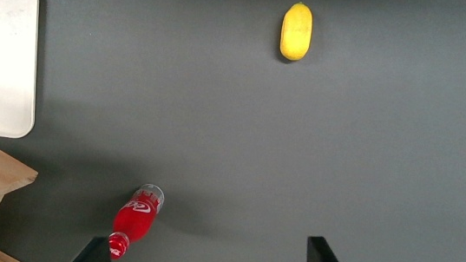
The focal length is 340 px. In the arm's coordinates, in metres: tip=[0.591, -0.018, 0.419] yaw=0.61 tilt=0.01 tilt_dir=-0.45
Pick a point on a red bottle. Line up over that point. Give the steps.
Red bottle: at (137, 219)
Where the gripper would land: (221, 126)
Offset right in the image: about -0.121 m
Offset up in the image: about -0.117 m
Image right, in the arm's axes = (cos(yaw), sin(yaw)) = (cos(0.61), sin(0.61)) = (0.820, 0.573)
Image up, in the arm's axes = (-sin(yaw), cos(yaw)) = (-0.573, 0.820)
Move = offset right * image right + offset up * image up = -0.121 * (0.820, 0.573) + (-0.117) * (-0.573, 0.820) = (-0.032, -0.165) m
New position = tip + move = (0.591, -0.018) + (-0.032, -0.165) = (0.559, -0.183) m
Length of the move = sqrt((-0.032)^2 + (-0.165)^2) = 0.168 m
Lined up already (within 0.02 m)? 0.168 >= 0.02, so no
